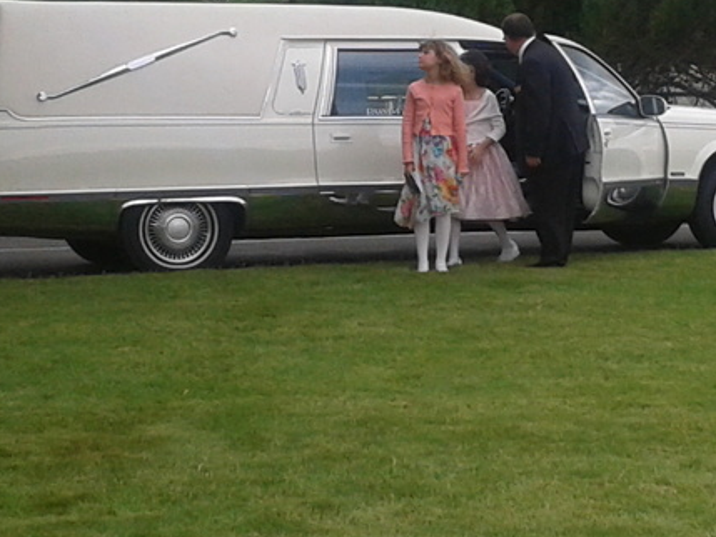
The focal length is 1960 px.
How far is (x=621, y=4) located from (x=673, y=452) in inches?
900

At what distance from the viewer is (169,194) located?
535 inches

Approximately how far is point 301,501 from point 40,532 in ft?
2.96

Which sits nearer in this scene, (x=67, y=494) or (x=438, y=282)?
(x=67, y=494)

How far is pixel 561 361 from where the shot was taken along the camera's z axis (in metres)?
9.66

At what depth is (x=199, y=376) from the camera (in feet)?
30.7

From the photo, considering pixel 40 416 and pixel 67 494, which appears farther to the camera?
pixel 40 416

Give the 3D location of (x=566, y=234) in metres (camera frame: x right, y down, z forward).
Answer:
(1.47, -0.24, 13.72)

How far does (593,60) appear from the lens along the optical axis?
14745 mm

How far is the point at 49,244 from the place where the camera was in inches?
672

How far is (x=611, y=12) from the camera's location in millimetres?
29605

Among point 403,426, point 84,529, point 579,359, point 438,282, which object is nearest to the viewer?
point 84,529

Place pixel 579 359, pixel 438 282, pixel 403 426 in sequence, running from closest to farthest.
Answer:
pixel 403 426 → pixel 579 359 → pixel 438 282

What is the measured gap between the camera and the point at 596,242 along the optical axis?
16.2 meters

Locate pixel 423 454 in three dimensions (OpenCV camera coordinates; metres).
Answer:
(0.25, 0.71, 7.46)

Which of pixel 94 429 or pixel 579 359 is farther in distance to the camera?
pixel 579 359

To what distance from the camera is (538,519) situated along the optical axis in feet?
20.9

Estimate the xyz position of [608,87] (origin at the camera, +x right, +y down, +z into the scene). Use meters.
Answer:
(1.88, -1.36, 14.61)

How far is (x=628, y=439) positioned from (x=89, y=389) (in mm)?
2669

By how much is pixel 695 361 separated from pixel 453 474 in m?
2.86

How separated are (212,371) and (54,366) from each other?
2.64ft

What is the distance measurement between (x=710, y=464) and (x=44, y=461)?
2.50 metres

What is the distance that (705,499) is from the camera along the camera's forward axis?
6.63 m
